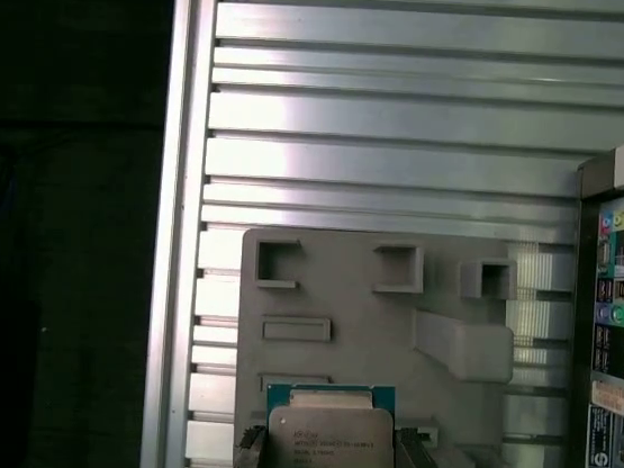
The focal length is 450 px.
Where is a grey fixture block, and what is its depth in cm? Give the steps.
Pixel: (476, 351)
Edges: (457, 377), (467, 323)
Apparent size = √((467 − 457)² + (377 − 323)²) = 55 px
True size ≈ 2.8 cm
Depth = focal length × true size / apparent size = 450 × 2.8 / 55 = 22.9 cm
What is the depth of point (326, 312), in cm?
36.5
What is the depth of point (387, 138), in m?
0.374
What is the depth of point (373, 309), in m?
0.363
